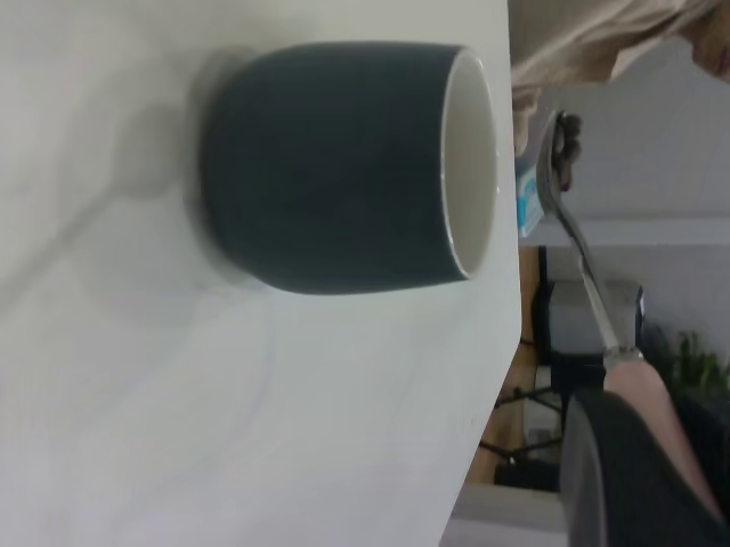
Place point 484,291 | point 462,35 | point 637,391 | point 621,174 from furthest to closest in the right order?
point 621,174 → point 484,291 → point 462,35 → point 637,391

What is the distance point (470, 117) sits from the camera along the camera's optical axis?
0.806 ft

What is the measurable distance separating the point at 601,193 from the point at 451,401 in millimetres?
1185

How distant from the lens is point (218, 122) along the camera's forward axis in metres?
0.241

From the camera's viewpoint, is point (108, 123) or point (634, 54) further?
point (634, 54)

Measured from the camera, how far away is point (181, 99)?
0.238 meters

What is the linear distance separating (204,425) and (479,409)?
436 mm

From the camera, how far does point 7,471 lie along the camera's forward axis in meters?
0.177

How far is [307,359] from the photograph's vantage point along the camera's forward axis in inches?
12.80

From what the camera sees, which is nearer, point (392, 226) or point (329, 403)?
point (392, 226)

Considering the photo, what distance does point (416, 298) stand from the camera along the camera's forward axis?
470 millimetres

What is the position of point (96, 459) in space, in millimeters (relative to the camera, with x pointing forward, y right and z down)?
(205, -80, 52)

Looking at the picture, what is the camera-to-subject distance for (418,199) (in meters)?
0.210

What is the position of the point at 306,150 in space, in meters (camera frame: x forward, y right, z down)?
(0.223, -0.021, -0.042)

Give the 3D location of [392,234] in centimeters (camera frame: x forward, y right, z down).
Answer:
(21.8, 0.6, -1.5)

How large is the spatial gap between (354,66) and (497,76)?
491 millimetres

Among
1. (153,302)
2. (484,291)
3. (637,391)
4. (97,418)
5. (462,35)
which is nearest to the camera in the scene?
(637,391)

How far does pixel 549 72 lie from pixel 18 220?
1.077 meters

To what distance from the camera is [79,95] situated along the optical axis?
0.198m

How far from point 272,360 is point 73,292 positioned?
0.111 metres

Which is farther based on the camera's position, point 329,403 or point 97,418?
point 329,403

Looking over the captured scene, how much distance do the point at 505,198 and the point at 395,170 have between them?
0.556 metres

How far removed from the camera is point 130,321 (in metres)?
0.217
